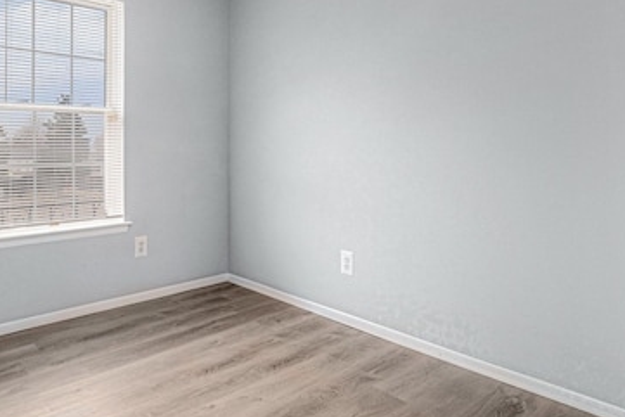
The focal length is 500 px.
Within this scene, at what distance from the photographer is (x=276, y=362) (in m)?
2.76

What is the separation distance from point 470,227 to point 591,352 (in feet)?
2.33

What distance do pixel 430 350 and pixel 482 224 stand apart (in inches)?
30.5

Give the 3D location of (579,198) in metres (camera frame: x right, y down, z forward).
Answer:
(1.15, -0.06, 2.31)

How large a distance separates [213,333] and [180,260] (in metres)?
0.91

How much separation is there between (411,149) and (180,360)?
5.63ft

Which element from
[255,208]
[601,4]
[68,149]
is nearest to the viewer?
[601,4]

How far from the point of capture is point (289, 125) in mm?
3546

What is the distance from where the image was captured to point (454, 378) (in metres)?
2.67

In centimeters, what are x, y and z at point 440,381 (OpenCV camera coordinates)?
(60, 82, 263)

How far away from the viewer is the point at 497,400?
8.09ft

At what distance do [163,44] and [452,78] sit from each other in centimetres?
211

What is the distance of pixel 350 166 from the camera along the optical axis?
3.20 meters

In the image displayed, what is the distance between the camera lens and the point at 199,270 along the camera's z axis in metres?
3.98

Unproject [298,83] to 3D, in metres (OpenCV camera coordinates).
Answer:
(-0.11, -0.89, 3.44)

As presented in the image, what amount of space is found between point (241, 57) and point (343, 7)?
1074mm

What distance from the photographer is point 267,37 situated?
11.9 feet

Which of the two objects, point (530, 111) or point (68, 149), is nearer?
point (530, 111)

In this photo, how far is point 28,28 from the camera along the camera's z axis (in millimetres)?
2844

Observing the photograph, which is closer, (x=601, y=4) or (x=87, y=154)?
(x=601, y=4)

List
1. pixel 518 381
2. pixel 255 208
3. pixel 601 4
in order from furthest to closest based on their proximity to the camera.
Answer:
pixel 255 208 > pixel 518 381 > pixel 601 4

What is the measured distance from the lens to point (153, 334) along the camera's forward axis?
3031 mm

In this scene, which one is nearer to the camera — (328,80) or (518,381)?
(518,381)
